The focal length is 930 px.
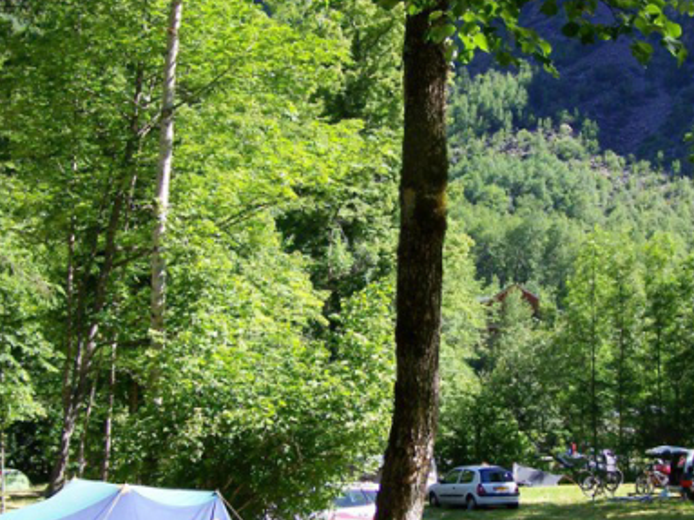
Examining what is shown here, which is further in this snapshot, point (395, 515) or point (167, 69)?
point (167, 69)

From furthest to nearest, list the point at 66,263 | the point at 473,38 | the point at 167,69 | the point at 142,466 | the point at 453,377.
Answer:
the point at 453,377 > the point at 66,263 > the point at 167,69 > the point at 142,466 > the point at 473,38

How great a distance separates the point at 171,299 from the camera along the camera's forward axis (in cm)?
1234

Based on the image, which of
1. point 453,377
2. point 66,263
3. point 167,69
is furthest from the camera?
point 453,377

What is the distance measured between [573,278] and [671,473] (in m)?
12.8

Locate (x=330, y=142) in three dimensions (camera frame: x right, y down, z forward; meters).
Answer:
(-0.22, -1.69, 13.66)

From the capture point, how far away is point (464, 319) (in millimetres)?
32893

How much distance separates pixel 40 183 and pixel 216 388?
472 centimetres

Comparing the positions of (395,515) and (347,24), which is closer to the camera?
(395,515)

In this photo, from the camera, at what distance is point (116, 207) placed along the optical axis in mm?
12686

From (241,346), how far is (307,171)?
359cm

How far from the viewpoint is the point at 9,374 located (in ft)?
52.5

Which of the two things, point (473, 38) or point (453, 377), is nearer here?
point (473, 38)

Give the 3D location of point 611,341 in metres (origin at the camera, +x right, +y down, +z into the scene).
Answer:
(11.22, 3.45, 38.92)

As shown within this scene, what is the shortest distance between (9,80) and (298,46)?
4058 mm

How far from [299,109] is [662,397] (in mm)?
30027

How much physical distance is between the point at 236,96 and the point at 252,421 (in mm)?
4761

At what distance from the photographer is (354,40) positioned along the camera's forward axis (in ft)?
85.8

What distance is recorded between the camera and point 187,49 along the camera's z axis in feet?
42.3

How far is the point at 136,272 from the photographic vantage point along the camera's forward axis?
46.8 ft

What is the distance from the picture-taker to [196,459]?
10235 millimetres

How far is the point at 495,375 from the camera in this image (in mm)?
42388

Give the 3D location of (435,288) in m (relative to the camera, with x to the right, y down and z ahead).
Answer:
(0.57, 0.19, 5.94)
